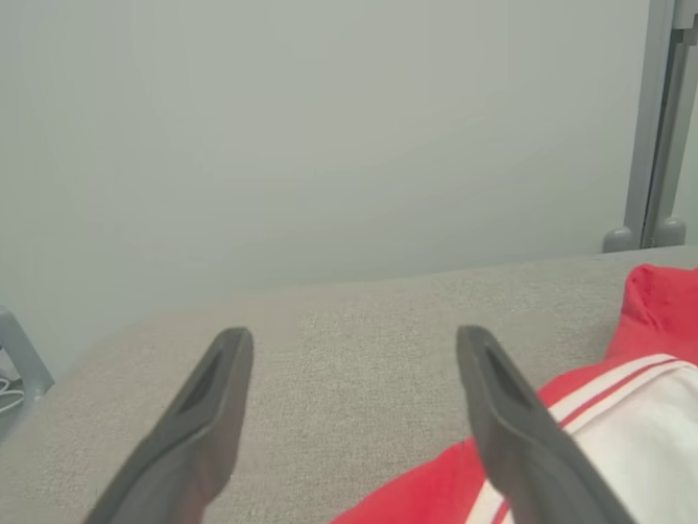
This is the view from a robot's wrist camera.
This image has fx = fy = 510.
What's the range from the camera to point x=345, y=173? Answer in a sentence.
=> I'd estimate 696 mm.
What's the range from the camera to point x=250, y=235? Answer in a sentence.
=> I'd estimate 745 mm.
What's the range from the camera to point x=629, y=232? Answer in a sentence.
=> I'd estimate 716 mm.
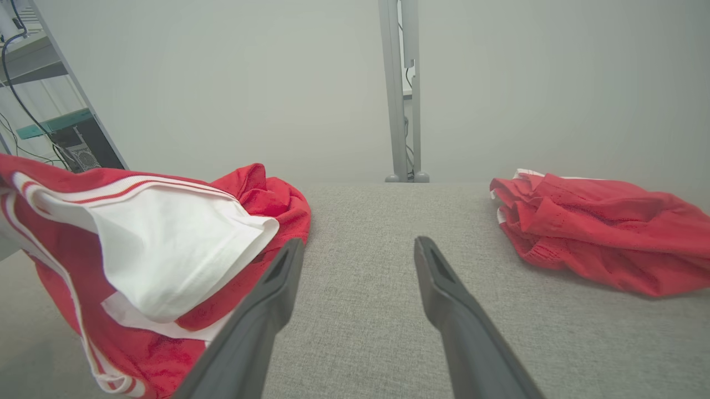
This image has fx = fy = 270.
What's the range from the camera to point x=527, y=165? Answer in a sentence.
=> I'd estimate 630 mm.
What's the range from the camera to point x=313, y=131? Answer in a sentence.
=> I'd estimate 721 mm.
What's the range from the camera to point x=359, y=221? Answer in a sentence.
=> I'd estimate 317 mm.
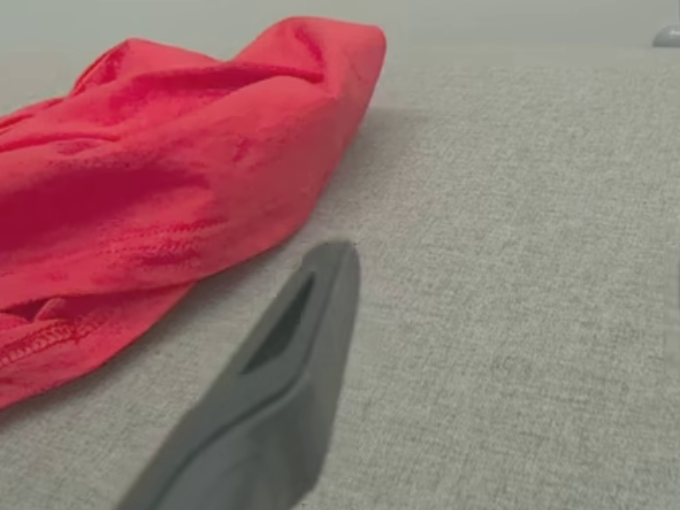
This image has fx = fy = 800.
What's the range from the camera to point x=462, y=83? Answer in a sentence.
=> I'd estimate 383 mm.
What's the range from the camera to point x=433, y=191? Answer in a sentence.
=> I'd estimate 301 mm.
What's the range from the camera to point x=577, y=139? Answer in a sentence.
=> I'd estimate 307 mm.
